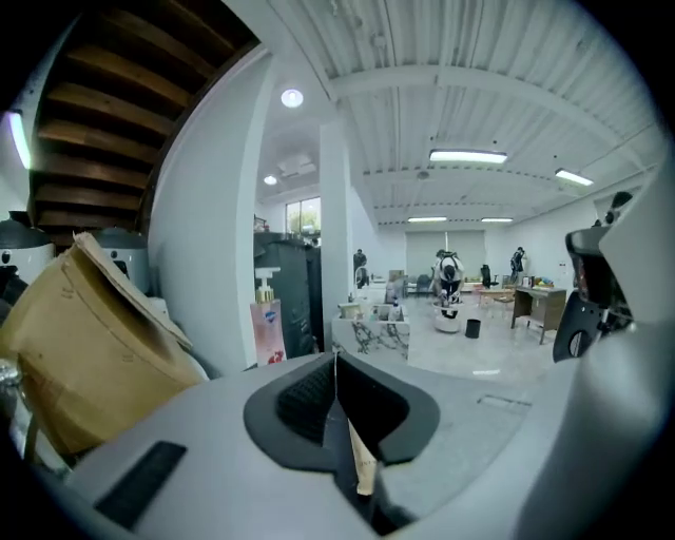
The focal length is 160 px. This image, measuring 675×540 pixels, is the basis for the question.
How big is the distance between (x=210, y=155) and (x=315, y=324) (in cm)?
157.4

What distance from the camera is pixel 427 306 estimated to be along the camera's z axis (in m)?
4.34

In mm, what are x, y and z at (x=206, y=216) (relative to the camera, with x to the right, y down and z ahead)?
(-666, -277, 645)

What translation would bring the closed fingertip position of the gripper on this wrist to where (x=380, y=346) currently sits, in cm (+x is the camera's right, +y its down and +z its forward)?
(23.2, 37.9, 74.8)

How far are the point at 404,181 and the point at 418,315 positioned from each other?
9.953ft

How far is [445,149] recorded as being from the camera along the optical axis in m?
1.57

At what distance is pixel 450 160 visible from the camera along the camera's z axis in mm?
2140

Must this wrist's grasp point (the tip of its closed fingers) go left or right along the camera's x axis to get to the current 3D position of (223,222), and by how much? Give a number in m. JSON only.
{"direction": "left", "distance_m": 0.515}

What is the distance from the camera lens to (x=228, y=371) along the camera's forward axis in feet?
2.07

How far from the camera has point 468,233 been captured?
4.84m

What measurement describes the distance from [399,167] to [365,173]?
66.8 centimetres

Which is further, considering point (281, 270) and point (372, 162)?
point (372, 162)

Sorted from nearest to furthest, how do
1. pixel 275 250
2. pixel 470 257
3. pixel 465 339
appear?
pixel 275 250, pixel 465 339, pixel 470 257

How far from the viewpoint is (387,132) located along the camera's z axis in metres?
1.74

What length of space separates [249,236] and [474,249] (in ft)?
22.63

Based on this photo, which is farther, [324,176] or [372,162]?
[372,162]

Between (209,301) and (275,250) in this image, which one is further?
(275,250)

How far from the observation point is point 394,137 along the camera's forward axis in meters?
1.82

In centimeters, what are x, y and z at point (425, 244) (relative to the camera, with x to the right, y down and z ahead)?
(310.0, -98.5, 524.5)

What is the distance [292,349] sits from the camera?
0.97 m

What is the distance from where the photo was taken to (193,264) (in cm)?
69.1

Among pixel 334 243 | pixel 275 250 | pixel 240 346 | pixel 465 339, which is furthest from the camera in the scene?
pixel 465 339

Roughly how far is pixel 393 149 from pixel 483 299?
15.198ft

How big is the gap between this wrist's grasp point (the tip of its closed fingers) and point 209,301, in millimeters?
833

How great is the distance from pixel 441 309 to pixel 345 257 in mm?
2239

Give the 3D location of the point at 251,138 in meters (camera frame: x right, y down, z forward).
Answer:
(-0.420, -0.644, 0.581)

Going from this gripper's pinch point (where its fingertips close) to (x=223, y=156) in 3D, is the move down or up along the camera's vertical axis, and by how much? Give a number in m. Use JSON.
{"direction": "up", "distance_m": 0.649}
